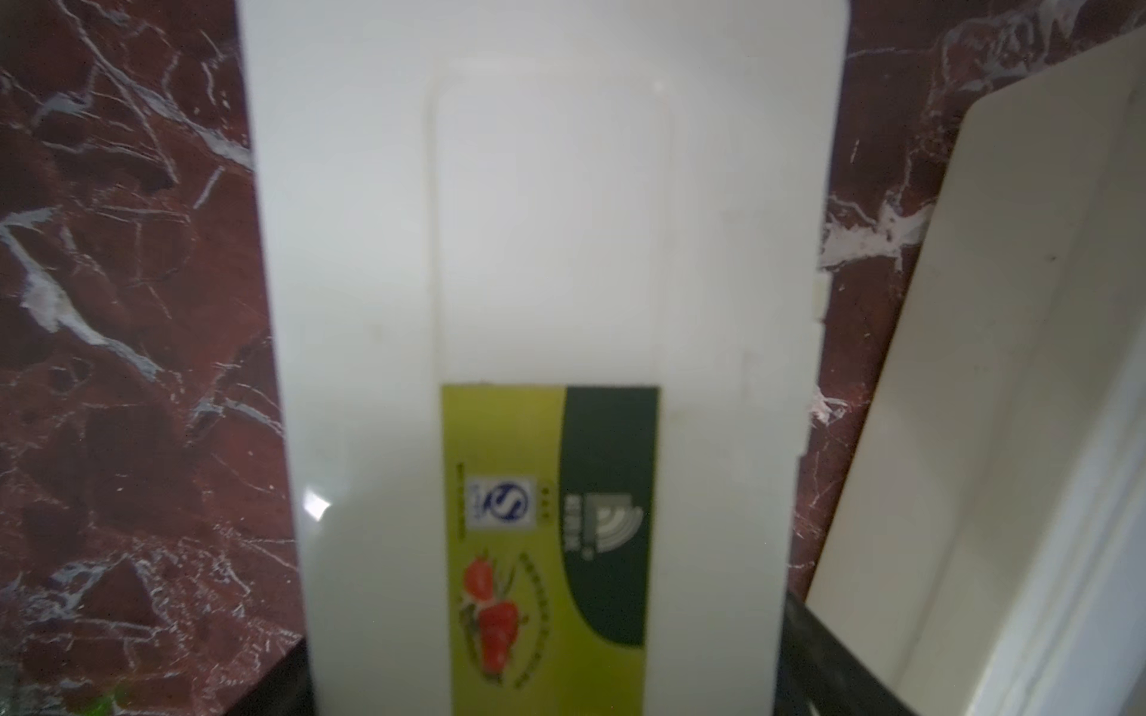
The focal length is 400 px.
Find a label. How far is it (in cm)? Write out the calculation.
Location: (551, 453)
Endpoints: (448, 550), (649, 550)
Size in pixels = 649 - 448 = 201 px
Real size ≈ 2.9 cm
Depth = focal length · real size / size in pixels = 400 · 2.9 / 201 = 5.8 cm
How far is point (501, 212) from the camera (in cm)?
5.4
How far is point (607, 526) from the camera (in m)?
0.059
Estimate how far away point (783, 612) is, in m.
0.071
